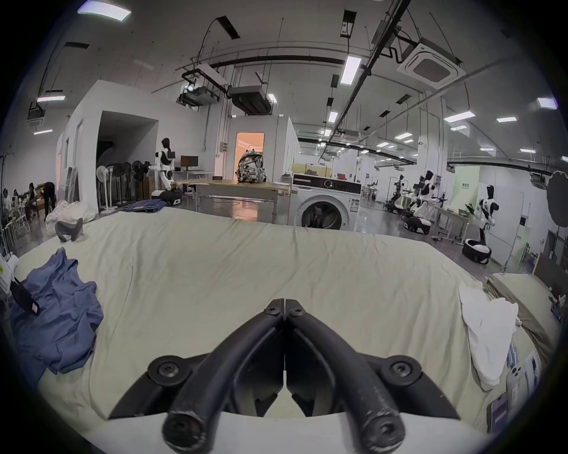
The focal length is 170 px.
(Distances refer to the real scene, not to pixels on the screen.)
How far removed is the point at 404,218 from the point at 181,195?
5.55 meters

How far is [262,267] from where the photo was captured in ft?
1.54

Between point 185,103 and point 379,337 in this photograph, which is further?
point 185,103

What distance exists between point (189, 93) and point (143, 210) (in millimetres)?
5557

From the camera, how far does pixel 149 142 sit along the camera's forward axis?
3.44 metres

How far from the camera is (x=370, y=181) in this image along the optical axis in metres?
6.67

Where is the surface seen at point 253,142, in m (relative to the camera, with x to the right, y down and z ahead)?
(-1.202, -3.381, 6.127)

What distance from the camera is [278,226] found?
0.83 metres

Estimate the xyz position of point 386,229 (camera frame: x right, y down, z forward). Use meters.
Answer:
(2.399, 0.050, 3.491)

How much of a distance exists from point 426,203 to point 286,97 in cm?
719.4

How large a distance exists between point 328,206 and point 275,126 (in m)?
5.50

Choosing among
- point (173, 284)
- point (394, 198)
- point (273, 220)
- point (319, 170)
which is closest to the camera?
point (173, 284)

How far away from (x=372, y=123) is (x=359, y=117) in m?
0.74

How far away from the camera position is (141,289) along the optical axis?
0.29m

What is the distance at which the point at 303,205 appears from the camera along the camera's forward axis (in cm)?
138.2

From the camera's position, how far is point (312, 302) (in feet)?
1.15

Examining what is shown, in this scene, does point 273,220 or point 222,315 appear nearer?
point 222,315

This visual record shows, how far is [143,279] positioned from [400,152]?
903.7 cm

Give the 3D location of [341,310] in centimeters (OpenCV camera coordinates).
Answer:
(12.7, 18.3, 32.7)

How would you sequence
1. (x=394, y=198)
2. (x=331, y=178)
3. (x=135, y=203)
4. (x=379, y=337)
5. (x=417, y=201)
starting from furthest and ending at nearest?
1. (x=394, y=198)
2. (x=417, y=201)
3. (x=331, y=178)
4. (x=135, y=203)
5. (x=379, y=337)

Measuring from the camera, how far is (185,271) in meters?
0.39

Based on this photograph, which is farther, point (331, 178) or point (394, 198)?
point (394, 198)

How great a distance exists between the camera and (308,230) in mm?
822
